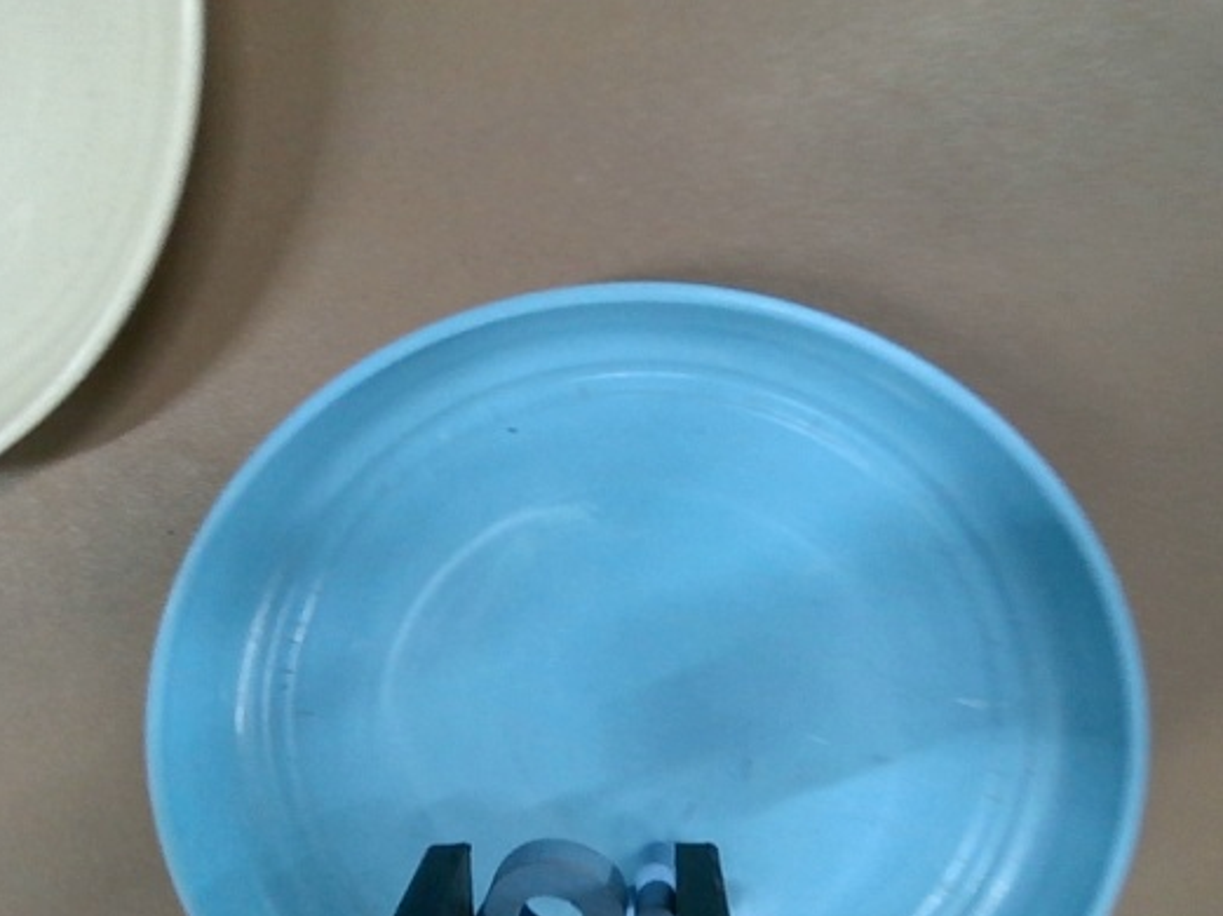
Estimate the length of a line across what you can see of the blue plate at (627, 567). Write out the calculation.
Actual size ≈ 18.8 cm
Edge pixels: (162, 634), (1136, 660)
Apparent size = √((1136 - 162)² + (660 - 634)²) = 974 px
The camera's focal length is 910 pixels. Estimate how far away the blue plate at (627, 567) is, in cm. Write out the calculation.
Depth = focal length · actual size / apparent size = 910 · 18.8 / 974 = 17.6 cm
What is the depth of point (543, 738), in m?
0.20
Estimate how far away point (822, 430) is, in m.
0.18
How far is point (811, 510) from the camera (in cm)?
18.7
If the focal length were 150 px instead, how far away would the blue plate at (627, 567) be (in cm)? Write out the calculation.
Depth = focal length · actual size / apparent size = 150 · 18.8 / 974 = 2.9 cm
